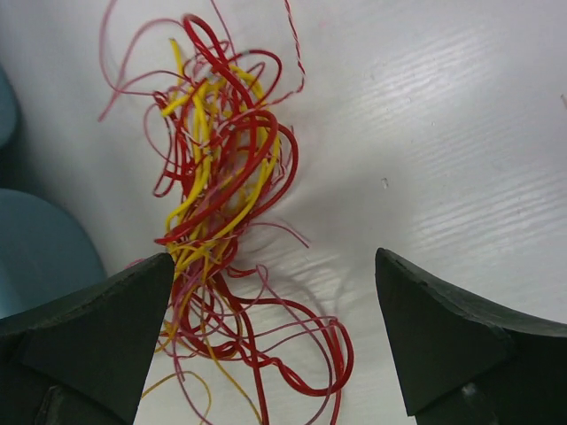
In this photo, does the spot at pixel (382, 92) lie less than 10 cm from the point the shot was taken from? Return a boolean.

false

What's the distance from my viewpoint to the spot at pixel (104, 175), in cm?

approximately 23.2 cm

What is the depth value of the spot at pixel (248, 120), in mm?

approximately 187 mm

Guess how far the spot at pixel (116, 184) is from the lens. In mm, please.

approximately 231 mm

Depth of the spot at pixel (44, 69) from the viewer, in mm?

approximately 227 mm

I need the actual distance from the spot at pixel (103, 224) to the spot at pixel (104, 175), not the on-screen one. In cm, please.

approximately 3.4 cm

